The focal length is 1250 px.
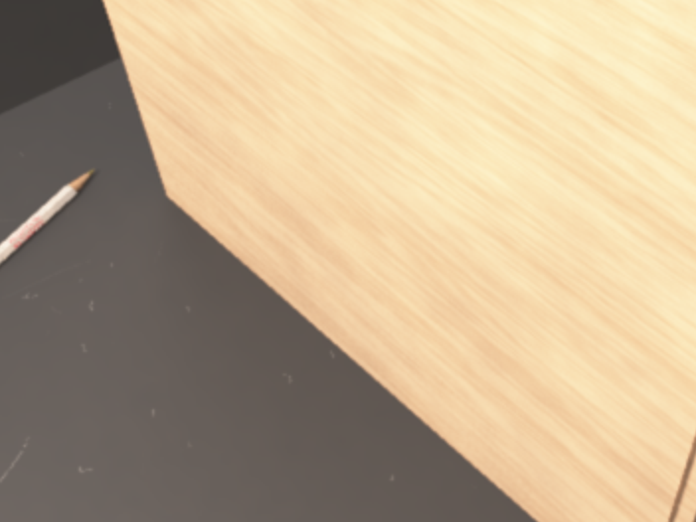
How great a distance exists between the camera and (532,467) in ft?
1.65

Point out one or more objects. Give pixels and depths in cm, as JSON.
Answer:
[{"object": "pencil", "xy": [10, 244], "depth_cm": 63.4}]

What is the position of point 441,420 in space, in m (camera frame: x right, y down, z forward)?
(0.041, 0.069, 0.548)

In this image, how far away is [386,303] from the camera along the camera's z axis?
0.51m

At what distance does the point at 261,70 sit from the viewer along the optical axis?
456 mm

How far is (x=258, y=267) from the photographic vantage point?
0.61 meters

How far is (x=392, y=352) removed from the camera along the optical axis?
0.54 m

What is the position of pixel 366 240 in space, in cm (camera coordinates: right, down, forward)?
(0.7, -0.8, 48.3)

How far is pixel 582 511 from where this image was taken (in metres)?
0.49

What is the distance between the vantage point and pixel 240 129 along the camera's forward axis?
51.1 cm

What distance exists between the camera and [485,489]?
0.55 metres
